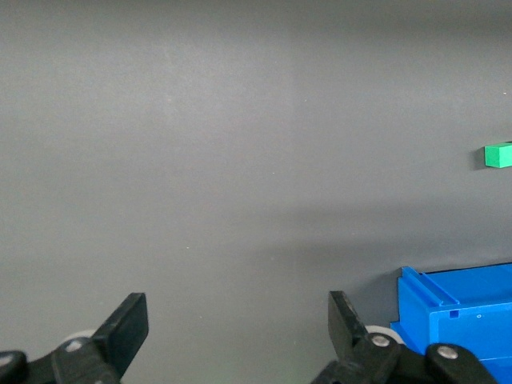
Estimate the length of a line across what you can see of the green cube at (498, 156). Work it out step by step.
Physical size: about 4.0 cm
Edges: (498, 144), (498, 168)
Size in the image = 168 - 144 = 24 px
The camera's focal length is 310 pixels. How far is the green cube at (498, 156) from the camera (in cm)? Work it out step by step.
Distance = focal length * physical size / size in the image = 310 * 4.0 / 24 = 51.7 cm
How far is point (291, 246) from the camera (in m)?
0.57
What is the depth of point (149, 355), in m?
0.62
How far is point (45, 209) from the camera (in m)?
0.56
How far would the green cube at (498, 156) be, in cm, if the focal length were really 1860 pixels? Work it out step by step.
Distance = focal length * physical size / size in the image = 1860 * 4.0 / 24 = 310.0 cm
